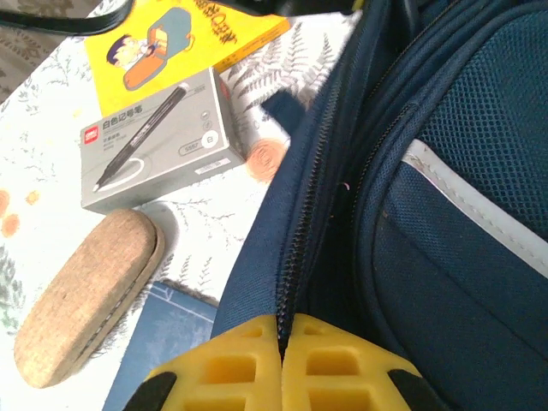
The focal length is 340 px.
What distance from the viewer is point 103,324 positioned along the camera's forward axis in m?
0.265

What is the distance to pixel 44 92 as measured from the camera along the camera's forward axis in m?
0.418

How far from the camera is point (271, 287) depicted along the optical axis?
9.8 cm

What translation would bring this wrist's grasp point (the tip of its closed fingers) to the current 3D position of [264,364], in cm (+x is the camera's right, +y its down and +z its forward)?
(-0.4, -0.4, -2.8)

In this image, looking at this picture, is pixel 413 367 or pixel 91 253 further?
pixel 91 253

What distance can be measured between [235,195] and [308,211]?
19.2 centimetres

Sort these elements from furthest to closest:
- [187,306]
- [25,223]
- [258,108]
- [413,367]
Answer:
[25,223], [258,108], [187,306], [413,367]

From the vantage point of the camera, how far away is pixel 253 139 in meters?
0.292

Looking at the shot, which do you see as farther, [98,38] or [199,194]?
[98,38]

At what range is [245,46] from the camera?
1.026 ft

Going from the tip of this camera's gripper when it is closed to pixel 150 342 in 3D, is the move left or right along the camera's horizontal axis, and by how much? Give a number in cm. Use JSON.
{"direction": "left", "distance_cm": 10.0}

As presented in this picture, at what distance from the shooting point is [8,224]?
367 millimetres

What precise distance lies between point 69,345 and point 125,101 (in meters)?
0.232

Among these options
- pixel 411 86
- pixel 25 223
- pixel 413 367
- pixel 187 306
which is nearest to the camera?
pixel 413 367

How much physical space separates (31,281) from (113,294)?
14.1 cm

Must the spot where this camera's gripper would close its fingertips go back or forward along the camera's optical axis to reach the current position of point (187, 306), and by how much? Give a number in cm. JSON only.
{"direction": "forward", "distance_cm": 16.8}

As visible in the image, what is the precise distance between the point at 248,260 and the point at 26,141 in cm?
41.8

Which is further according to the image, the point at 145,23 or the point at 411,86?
the point at 145,23

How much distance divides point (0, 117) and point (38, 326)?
32.2 centimetres

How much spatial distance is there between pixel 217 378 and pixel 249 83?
286mm

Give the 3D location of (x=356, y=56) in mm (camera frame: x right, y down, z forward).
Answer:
(28, -51, 115)

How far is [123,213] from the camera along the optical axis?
282 millimetres

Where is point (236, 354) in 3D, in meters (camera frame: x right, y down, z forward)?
(-0.008, 0.032, 0.071)

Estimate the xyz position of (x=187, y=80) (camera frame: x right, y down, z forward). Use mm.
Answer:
(-78, -109, 292)

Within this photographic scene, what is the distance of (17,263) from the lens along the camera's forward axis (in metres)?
0.345

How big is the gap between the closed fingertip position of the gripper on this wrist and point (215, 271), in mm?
182

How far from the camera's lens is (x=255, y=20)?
1.033 feet
